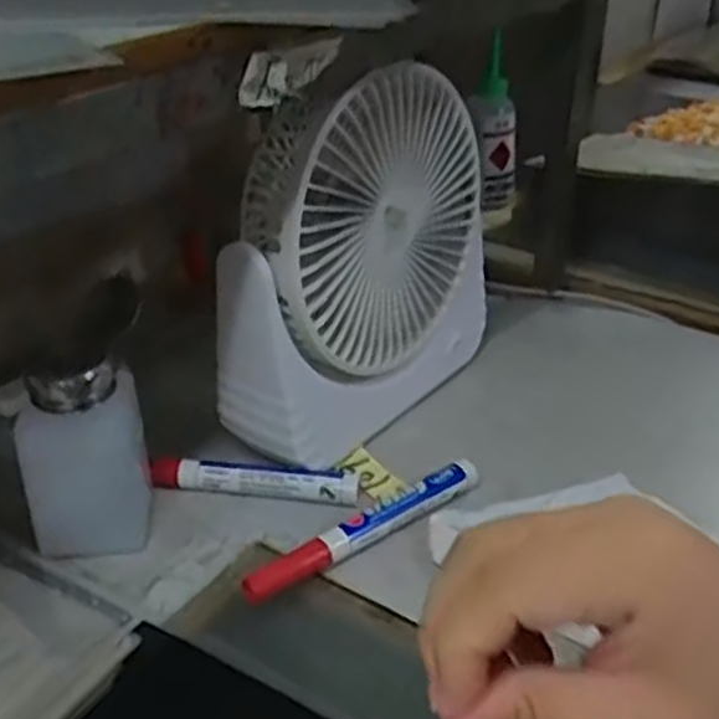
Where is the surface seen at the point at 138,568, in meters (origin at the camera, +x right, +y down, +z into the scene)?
(-0.109, 0.103, 0.442)

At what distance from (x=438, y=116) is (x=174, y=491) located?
250mm

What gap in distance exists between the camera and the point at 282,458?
1.588ft

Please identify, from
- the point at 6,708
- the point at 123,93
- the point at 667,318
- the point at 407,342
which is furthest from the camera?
the point at 667,318

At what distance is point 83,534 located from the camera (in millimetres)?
438

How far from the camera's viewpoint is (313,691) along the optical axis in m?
0.374

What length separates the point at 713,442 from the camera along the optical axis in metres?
0.534

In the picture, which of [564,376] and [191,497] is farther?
[564,376]

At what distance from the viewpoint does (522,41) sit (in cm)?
75.8

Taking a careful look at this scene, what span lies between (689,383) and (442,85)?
250 millimetres

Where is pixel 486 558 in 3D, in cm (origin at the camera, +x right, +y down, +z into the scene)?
(3.4, 5.4, 24.5)

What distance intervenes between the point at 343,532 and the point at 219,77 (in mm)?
222

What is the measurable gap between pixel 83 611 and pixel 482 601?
0.730 feet

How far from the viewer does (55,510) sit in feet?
1.411

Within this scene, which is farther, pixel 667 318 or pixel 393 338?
pixel 667 318

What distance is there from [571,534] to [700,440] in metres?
0.322

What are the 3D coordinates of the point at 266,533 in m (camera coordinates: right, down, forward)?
(-0.048, 0.089, 0.463)

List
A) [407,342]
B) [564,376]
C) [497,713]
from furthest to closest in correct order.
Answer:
1. [564,376]
2. [407,342]
3. [497,713]

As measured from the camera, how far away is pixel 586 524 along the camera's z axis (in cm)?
25.1

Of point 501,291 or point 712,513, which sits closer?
point 712,513

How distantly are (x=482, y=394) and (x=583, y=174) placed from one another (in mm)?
254

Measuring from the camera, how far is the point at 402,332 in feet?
1.710

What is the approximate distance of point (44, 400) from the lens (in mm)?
412
